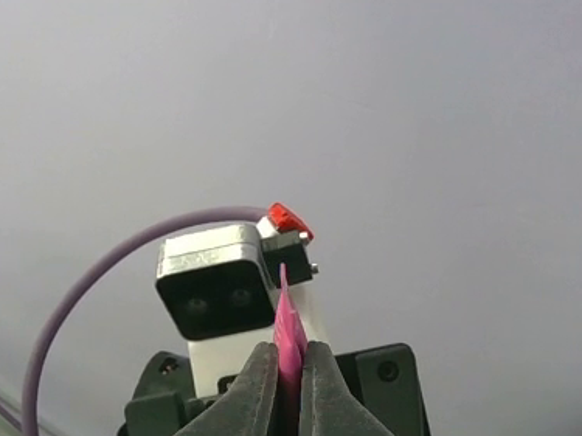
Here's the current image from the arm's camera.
lens-to-point (183, 120) distance (metres):
0.601
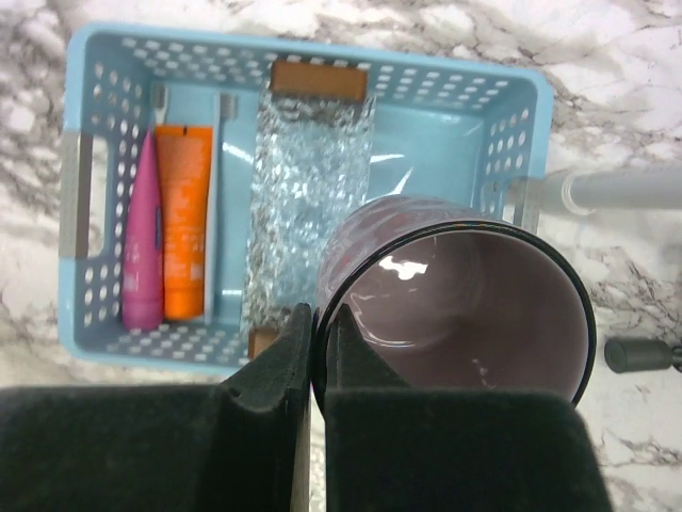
lens-to-point (402, 331) distance (metres):
0.211
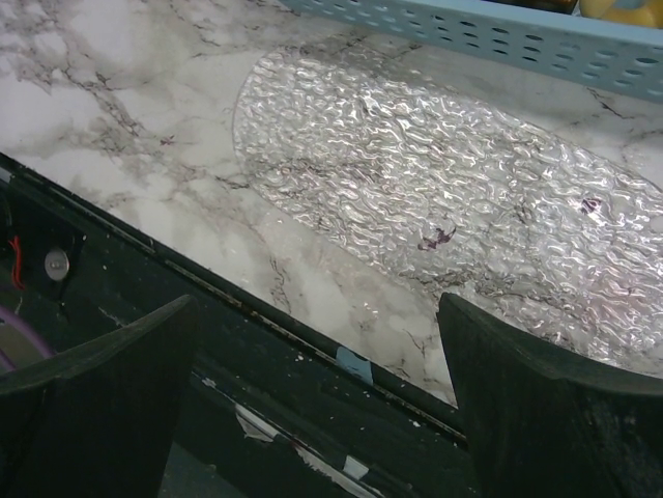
lens-to-point (555, 416) distance (metres):
0.070
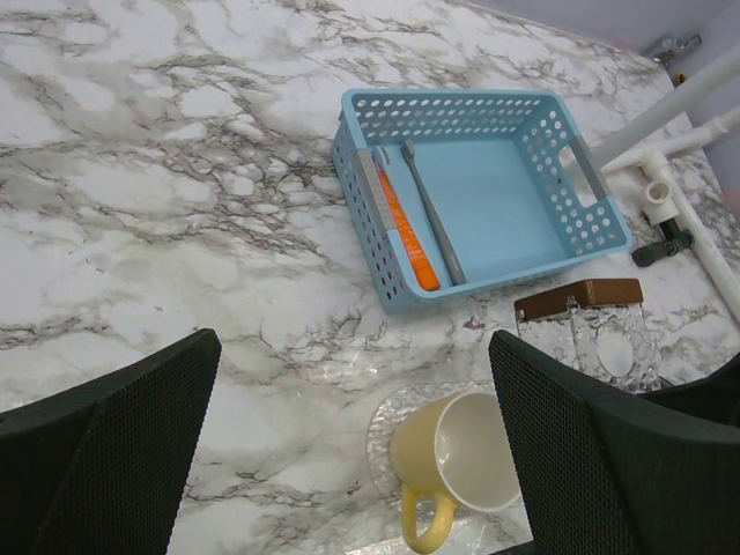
lens-to-point (412, 47) distance (metres):
0.601
